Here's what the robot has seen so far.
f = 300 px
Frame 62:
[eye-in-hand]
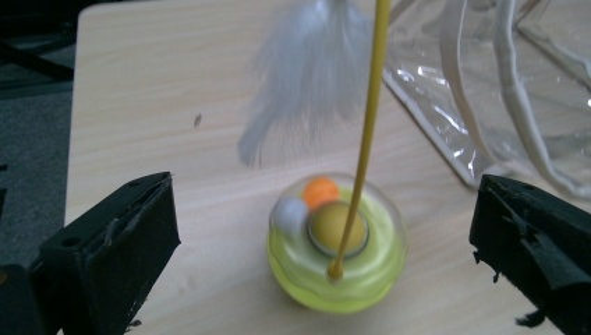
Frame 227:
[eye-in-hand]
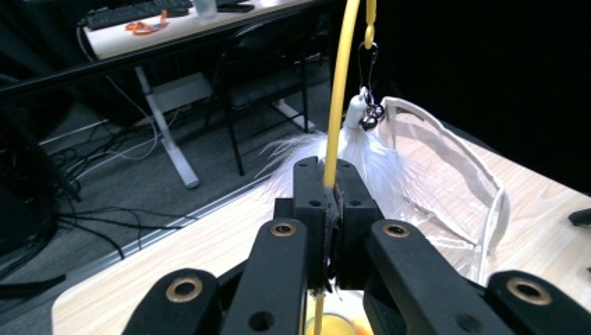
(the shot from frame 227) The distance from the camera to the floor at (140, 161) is 174.8 centimeters.
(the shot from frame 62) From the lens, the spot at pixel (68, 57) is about 119.3 centimeters away.
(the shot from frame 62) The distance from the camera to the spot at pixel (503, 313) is 21.8 centimeters.
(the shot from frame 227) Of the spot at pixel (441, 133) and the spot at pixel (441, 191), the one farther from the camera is the spot at pixel (441, 191).
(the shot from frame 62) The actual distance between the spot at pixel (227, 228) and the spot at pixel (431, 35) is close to 36.0 centimeters.
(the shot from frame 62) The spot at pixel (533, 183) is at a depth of 27.8 centimeters.
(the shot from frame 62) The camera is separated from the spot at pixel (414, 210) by 25.7 centimeters.
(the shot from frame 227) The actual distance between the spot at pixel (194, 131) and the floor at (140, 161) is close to 36.7 centimeters.
